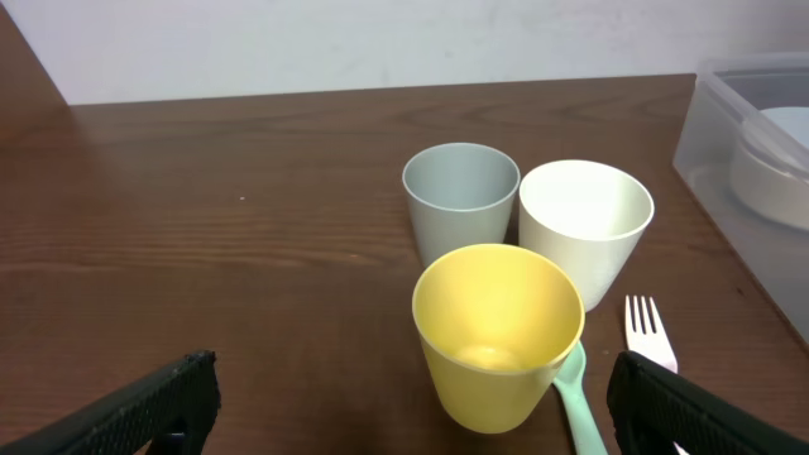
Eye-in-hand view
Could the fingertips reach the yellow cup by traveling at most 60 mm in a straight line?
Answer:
No.
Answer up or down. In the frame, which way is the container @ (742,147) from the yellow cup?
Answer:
up
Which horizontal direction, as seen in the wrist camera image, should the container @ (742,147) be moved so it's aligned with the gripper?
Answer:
left
